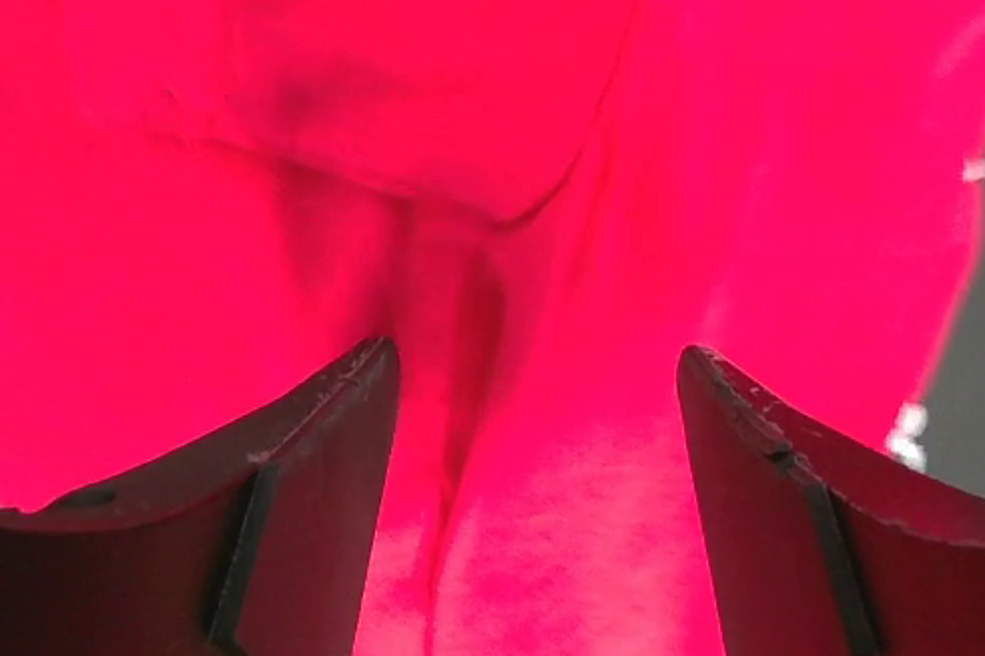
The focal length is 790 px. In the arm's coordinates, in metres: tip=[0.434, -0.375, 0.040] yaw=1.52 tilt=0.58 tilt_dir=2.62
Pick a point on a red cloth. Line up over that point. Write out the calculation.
Red cloth: at (556, 79)
Spot straight below the gripper: (524, 339)
Gap right in the picture: about 0.007 m
Gap up in the picture: about 0.051 m
Picture right, in the arm's axes = (cos(yaw), sin(yaw)) = (cos(1.52), sin(1.52)) = (0.051, 0.999)
Picture up, in the arm's axes = (-sin(yaw), cos(yaw)) = (-0.999, 0.051)
Move = gap right * picture right + gap up * picture up = 0.007 * (0.051, 0.999) + 0.051 * (-0.999, 0.051) = (-0.051, 0.010) m
Target = tip + move = (0.434, -0.375) + (-0.051, 0.010) = (0.383, -0.365) m
Distance to move = sqrt((-0.051)^2 + 0.010^2) = 0.052 m
Lined up already (within 0.02 m)? 0.052 >= 0.02, so no
